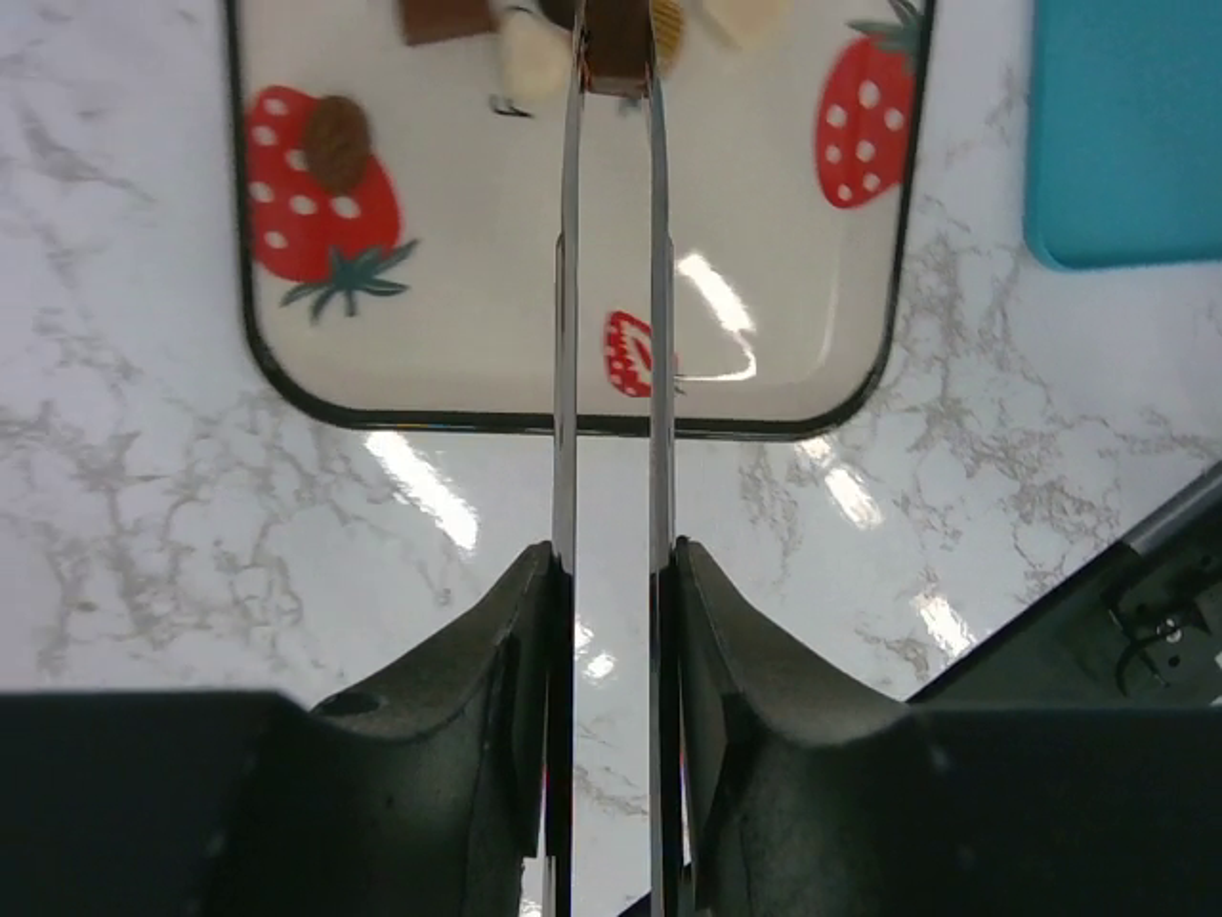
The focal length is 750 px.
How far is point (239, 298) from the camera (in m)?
0.284
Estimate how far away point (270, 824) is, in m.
0.035
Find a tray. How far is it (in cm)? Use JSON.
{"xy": [791, 128], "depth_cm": 30.8}
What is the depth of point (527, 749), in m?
0.092
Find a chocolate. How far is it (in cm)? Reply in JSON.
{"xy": [337, 144], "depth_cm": 28.2}
